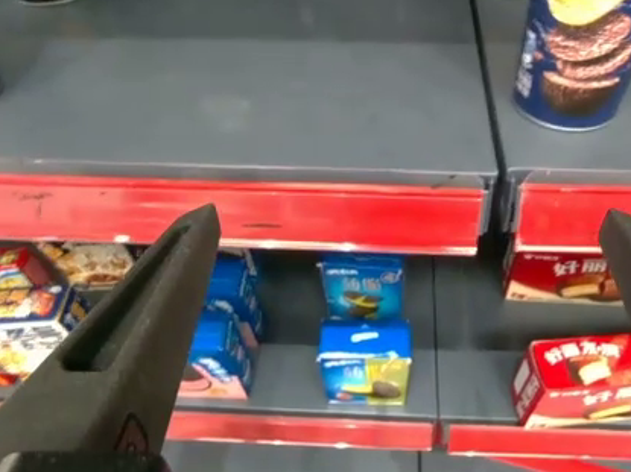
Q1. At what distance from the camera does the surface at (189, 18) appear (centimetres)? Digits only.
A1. 41.6

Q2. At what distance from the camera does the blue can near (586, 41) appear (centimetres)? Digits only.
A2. 24.0

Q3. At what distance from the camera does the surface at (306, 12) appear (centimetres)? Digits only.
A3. 40.4

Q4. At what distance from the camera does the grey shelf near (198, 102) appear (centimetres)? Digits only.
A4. 34.1

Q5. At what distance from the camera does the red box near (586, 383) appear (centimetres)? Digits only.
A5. 48.7

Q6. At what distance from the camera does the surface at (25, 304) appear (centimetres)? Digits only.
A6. 57.6

